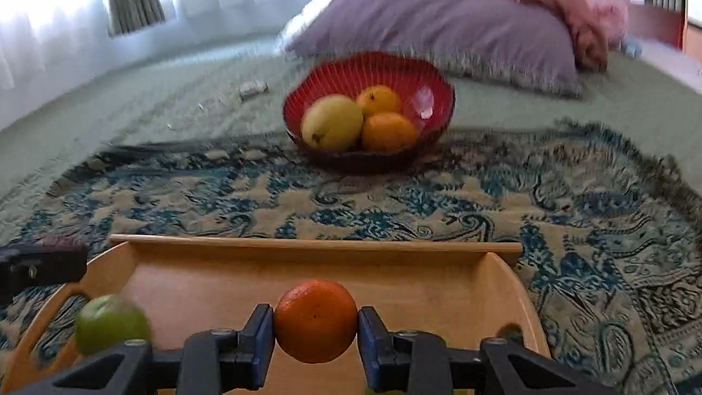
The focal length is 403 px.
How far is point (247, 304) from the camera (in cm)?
30.0
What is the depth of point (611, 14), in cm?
86.4
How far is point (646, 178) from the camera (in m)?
0.357
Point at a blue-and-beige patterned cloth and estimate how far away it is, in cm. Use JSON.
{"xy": [589, 223], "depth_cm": 31.8}
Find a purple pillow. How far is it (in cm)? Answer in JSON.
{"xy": [439, 19], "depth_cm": 72.3}
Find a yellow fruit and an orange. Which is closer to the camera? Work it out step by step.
Yellow fruit: pixel (331, 122), depth ≈ 45.2 cm
Orange: pixel (315, 320), depth ≈ 13.2 cm
Comparison: 13.2 < 45.2
Closer: orange
